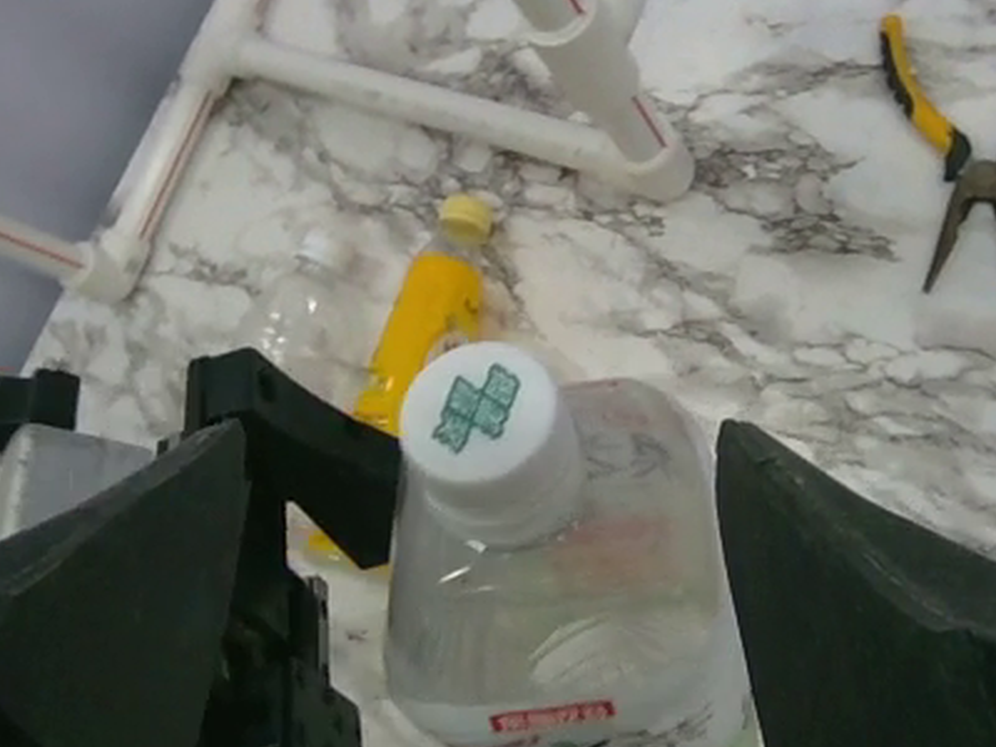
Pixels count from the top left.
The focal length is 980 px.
Does `assert z(the whitish bottle cap located at (x=489, y=424)) >= z(the yellow bottle located at (x=439, y=305))` pass, with z the distance along the camera's optical axis?
(1) no
(2) yes
Answer:
1
If the image were displayed upside down on a monitor, which of the whitish bottle cap located at (x=489, y=424) or the yellow bottle located at (x=439, y=305) would a viewer see further up the screen?
(1) the yellow bottle
(2) the whitish bottle cap
Answer:
2
